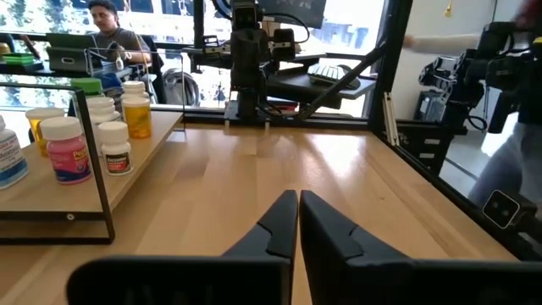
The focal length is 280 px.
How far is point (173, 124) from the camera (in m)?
0.562
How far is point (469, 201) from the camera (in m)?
0.444
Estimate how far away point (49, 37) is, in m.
1.610
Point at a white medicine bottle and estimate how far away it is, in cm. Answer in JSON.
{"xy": [115, 145], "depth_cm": 36.2}
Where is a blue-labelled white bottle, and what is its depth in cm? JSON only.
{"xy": [13, 166], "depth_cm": 33.0}
